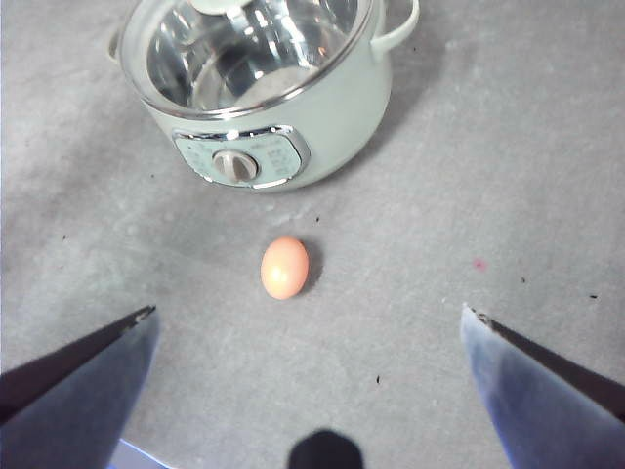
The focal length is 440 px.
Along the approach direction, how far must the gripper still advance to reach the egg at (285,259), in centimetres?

Approximately 24.3 centimetres.

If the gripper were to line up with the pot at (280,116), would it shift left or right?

Left.

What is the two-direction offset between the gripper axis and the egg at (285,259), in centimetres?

Left by 3.0 centimetres / down by 9.2 centimetres.

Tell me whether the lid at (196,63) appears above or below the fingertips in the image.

Above.

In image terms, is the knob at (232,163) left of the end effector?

Yes.

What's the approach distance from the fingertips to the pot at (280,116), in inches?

Approximately 9.7 inches.

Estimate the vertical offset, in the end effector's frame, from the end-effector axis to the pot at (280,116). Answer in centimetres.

Up by 3.2 centimetres.

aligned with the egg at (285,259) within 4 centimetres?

No.

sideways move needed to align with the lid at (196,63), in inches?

Left by 5.1 inches.

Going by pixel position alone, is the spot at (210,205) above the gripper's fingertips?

Yes.

